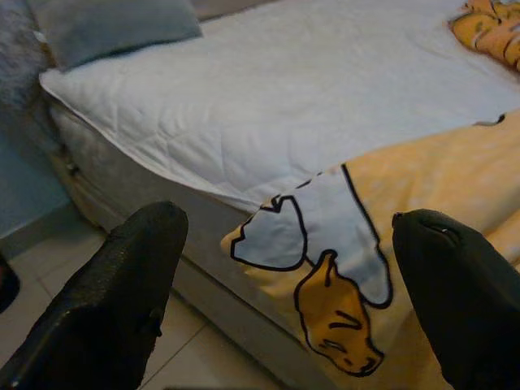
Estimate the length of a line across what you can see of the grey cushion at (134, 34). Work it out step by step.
Actual size ≈ 39.7 cm
Edges: (44, 34), (200, 34)
Size in the image = 200 - 44 = 156 px
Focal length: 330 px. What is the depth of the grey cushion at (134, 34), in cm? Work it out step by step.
Distance = focal length * actual size / size in the image = 330 * 39.7 / 156 = 84.0 cm
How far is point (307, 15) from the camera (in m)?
1.09
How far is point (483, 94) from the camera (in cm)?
52.2
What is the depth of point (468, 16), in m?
0.75
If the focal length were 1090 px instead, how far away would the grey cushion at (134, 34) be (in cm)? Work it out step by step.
Distance = focal length * actual size / size in the image = 1090 * 39.7 / 156 = 277.4 cm
